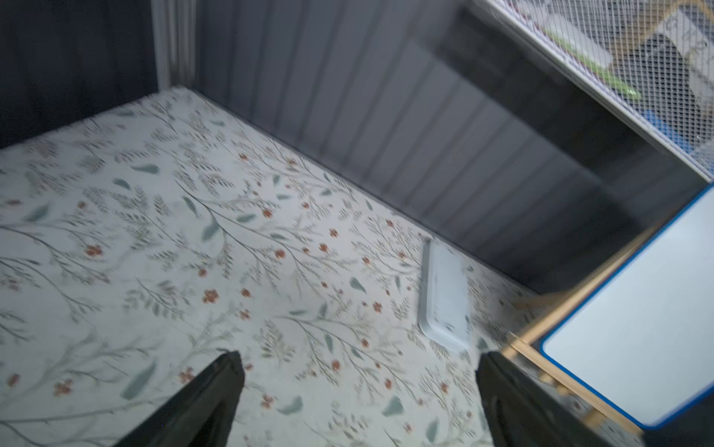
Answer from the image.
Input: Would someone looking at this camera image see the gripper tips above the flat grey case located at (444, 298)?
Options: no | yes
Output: no
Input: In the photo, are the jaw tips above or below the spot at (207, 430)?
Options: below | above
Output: above
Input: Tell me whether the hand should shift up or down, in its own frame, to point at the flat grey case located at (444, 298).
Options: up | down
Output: down
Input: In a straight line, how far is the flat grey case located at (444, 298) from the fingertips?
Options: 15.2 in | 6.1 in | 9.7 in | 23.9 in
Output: 15.2 in
